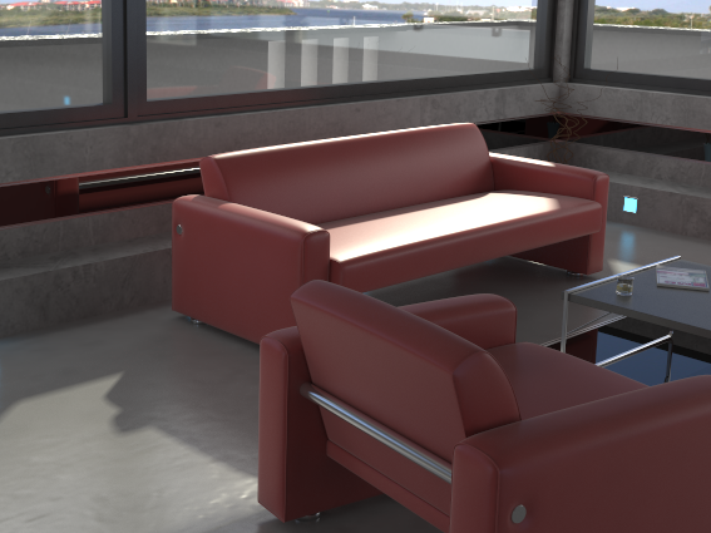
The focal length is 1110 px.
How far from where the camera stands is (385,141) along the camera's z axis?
6.70m

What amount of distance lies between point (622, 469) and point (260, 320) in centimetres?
260

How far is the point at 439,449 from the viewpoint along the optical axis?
321 centimetres

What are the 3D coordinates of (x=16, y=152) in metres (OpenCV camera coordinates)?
(-1.80, -0.60, 5.75)

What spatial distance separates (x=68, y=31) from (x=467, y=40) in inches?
139

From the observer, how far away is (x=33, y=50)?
230 inches

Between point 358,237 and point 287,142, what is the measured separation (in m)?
1.65

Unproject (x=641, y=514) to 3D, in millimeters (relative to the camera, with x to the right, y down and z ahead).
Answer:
(788, 684, 3238)

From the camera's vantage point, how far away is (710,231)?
817cm

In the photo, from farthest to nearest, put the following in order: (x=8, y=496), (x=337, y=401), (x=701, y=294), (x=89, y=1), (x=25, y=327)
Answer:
(x=89, y=1)
(x=25, y=327)
(x=701, y=294)
(x=8, y=496)
(x=337, y=401)

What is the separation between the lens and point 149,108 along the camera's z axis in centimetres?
643

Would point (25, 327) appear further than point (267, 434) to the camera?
Yes

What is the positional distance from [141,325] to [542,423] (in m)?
3.20

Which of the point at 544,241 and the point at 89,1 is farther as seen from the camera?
the point at 544,241

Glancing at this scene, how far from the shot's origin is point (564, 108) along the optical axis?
9.26 meters

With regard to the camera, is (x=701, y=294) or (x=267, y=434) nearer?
(x=267, y=434)

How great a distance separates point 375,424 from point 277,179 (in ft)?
9.24

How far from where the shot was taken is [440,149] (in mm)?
6993

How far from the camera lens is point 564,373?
3924 mm

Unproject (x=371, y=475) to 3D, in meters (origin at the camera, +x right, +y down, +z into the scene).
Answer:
(0.05, 0.66, 3.63)

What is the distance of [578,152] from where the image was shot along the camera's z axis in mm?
9246

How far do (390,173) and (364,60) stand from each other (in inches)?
55.8

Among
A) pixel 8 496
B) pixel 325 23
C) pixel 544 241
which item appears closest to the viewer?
pixel 8 496
